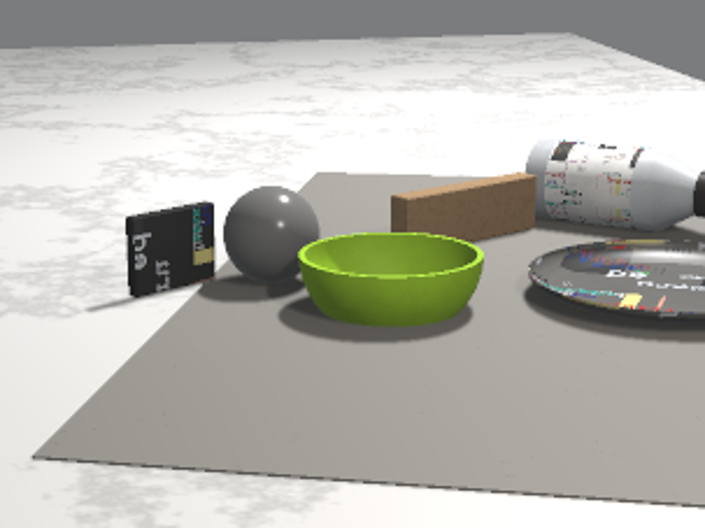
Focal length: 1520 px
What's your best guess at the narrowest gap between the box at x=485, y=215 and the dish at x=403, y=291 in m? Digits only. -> 0.064
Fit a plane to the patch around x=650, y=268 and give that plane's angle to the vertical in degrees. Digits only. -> 88
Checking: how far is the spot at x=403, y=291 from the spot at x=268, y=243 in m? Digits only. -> 0.105
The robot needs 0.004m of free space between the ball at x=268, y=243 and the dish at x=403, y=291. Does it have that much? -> Yes.
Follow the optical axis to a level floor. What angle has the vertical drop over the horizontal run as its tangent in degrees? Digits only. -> 15
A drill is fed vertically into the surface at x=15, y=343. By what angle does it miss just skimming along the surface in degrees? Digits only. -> 90
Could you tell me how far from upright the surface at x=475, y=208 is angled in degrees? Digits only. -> 0
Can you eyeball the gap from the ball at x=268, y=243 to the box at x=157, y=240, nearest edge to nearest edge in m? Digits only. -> 0.006
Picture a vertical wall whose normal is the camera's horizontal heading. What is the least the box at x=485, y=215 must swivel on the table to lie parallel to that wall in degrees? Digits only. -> 39
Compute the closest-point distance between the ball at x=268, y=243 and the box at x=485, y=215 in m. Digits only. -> 0.073
